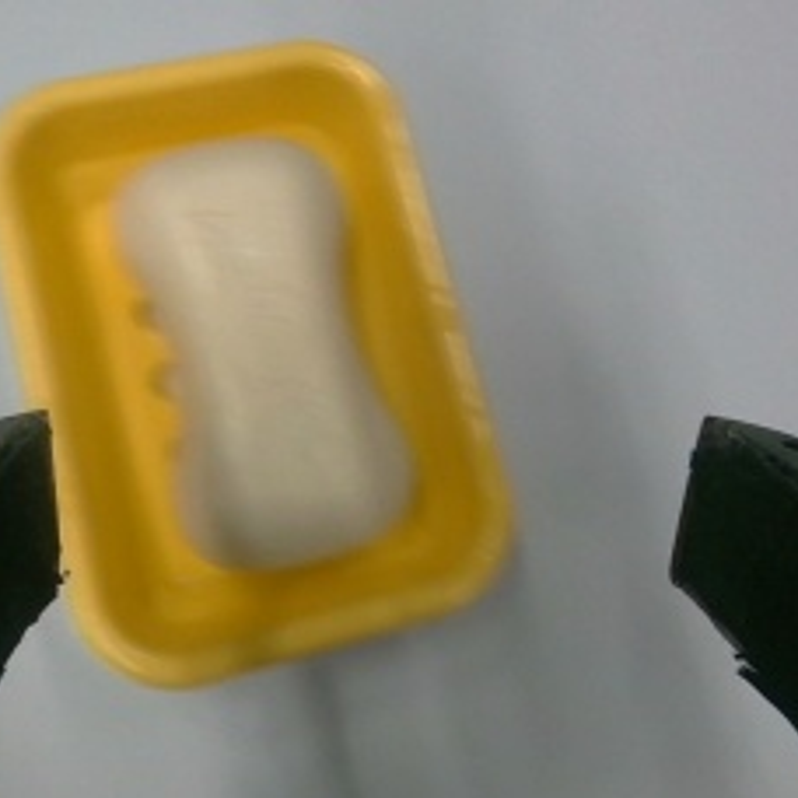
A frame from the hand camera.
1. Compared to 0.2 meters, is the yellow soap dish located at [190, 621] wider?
No
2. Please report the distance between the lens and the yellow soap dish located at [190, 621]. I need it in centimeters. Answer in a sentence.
The yellow soap dish located at [190, 621] has a depth from the camera of 15.8 centimeters.
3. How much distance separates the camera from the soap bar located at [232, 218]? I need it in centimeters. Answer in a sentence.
In camera coordinates, the soap bar located at [232, 218] has a depth of 15.5 centimeters.
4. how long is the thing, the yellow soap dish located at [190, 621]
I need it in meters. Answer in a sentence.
Judging from the image, the yellow soap dish located at [190, 621] is about 0.128 meters long.
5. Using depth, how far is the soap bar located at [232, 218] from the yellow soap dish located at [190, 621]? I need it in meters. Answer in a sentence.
The 3D distance between the soap bar located at [232, 218] and the yellow soap dish located at [190, 621] comes to 0.083 meters.
